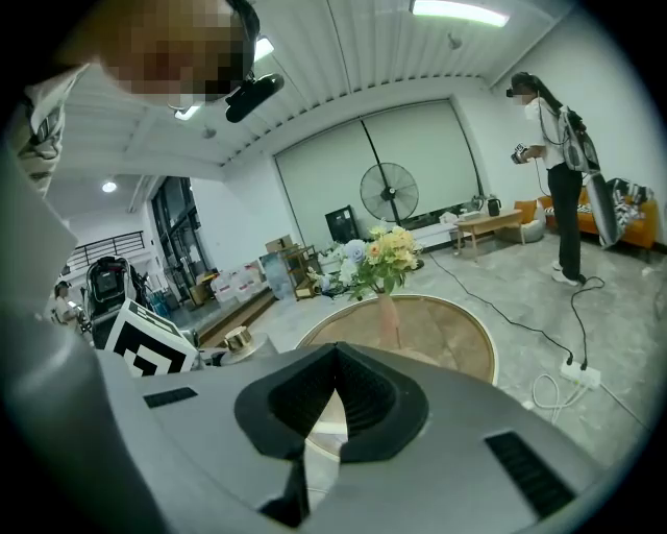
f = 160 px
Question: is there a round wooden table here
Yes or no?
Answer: Yes

